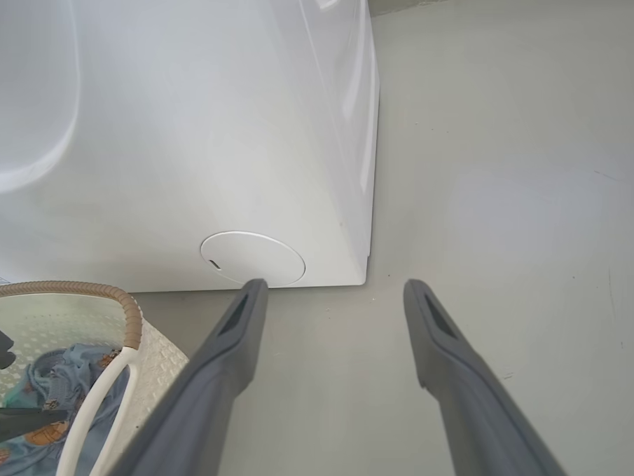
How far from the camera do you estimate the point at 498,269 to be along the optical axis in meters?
0.341

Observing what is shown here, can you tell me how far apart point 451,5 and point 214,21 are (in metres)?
0.710

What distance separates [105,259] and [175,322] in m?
0.113

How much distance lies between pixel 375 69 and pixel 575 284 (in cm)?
40.3

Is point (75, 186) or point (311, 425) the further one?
point (311, 425)

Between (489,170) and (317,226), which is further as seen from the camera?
(489,170)

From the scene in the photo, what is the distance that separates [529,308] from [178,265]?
0.356 metres

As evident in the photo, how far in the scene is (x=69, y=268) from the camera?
0.413 meters

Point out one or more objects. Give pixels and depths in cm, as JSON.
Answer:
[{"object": "washing machine", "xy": [156, 123], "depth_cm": 21.1}]

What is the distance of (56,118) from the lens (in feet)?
0.758

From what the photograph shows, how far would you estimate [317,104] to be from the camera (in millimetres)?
212

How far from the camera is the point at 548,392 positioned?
0.878ft

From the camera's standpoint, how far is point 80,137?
0.753ft

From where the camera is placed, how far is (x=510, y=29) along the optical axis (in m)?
0.572

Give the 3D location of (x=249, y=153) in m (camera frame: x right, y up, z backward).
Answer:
(-0.044, 0.055, -0.223)

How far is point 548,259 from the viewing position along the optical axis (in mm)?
331

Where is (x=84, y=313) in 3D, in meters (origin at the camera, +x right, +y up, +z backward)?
(-0.237, -0.076, -0.347)

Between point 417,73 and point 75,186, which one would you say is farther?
point 417,73
